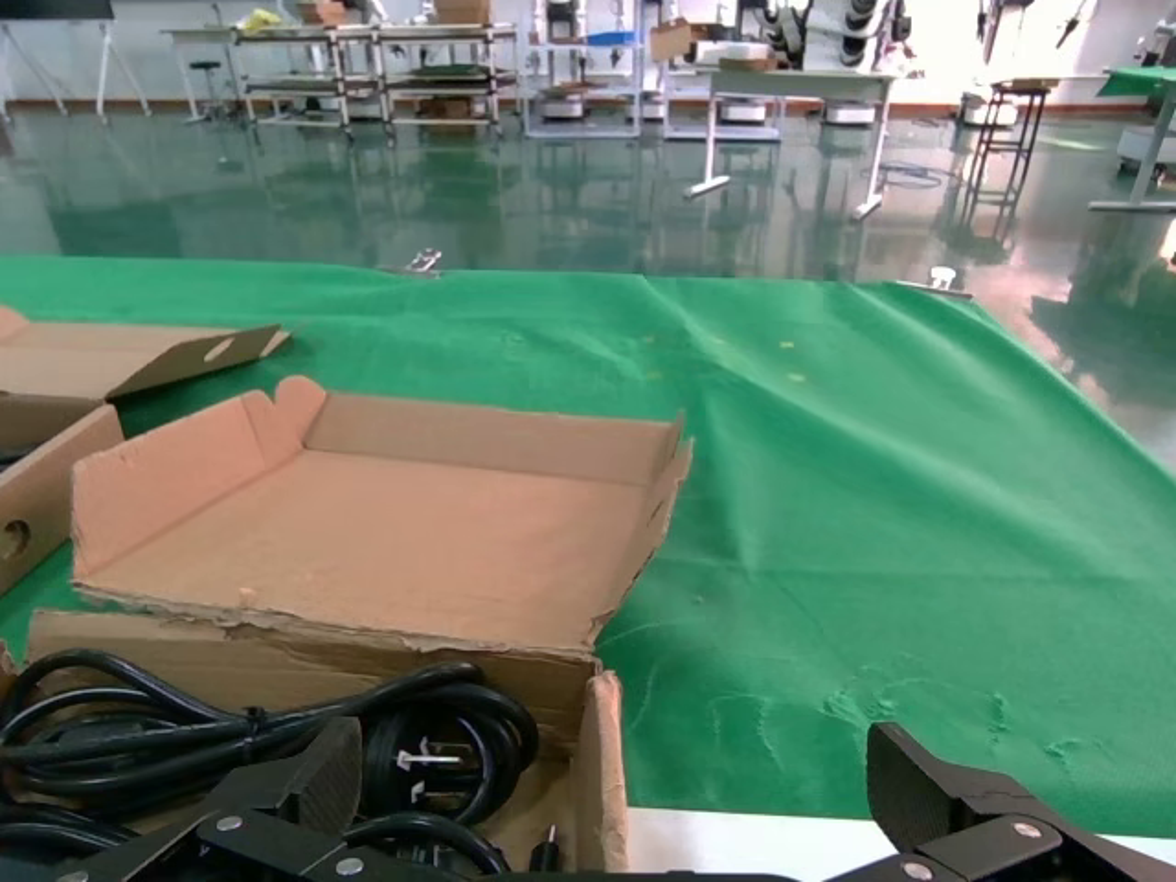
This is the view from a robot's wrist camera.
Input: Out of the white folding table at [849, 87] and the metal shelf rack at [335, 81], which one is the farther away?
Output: the metal shelf rack
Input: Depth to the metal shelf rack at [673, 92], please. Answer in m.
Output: ~4.853m
